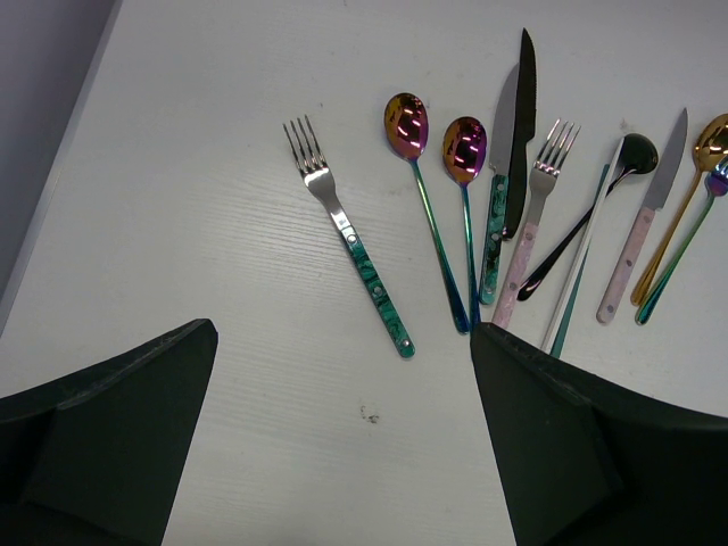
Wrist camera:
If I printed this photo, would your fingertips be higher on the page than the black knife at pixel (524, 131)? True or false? False
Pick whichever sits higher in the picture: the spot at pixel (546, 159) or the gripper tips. The spot at pixel (546, 159)
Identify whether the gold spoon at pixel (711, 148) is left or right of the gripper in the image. Right
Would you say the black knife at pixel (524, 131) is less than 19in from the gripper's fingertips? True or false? True
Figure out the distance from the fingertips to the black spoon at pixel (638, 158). Roughly 376mm
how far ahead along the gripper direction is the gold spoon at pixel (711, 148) Roughly 268mm
